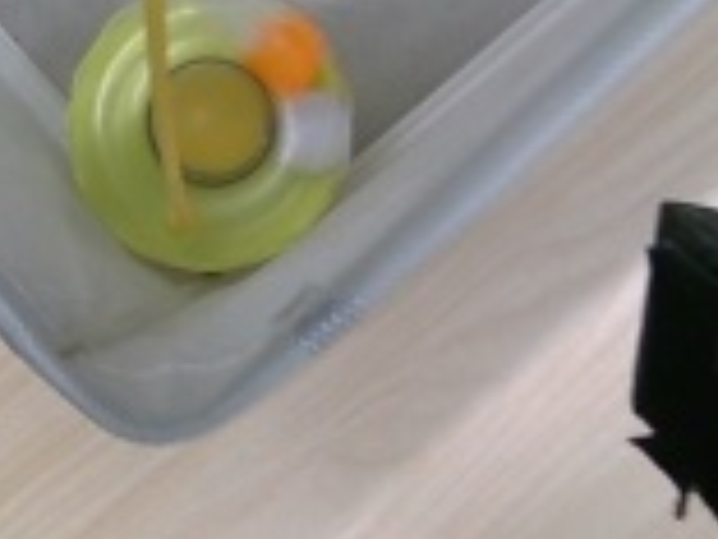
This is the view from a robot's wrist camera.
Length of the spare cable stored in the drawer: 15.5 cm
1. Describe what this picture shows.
A grey plastic bin on a light wood-grain surface holds a round yellow-green object with a thin yellow rod across it and orange and white pieces at its edge, while part of a black object shows at the right.
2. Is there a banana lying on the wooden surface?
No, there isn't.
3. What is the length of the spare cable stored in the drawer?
The spare cable stored in the drawer is 15.5 cm long.
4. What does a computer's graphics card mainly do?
A graphics card mainly produces the images that are shown on the screen.
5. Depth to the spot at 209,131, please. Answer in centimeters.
28.3 cm.
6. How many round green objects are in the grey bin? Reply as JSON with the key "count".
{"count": 1}
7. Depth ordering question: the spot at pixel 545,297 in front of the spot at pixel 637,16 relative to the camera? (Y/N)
N.
